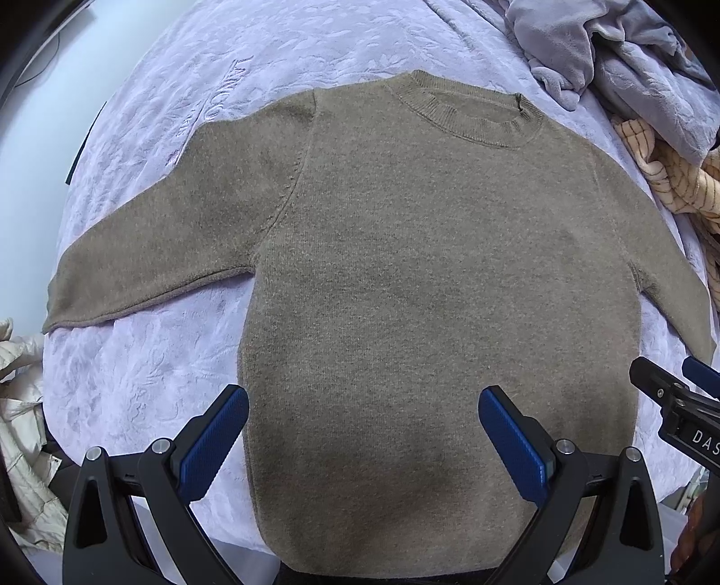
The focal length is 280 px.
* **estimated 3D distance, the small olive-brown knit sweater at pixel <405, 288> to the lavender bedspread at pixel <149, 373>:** 26.9cm
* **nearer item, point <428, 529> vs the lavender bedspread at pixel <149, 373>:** point <428, 529>
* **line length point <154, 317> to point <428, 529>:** 34.0cm
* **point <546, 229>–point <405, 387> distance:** 20.0cm
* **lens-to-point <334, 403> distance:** 21.0cm
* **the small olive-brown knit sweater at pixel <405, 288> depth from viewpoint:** 21.7cm
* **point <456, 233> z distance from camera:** 22.2cm
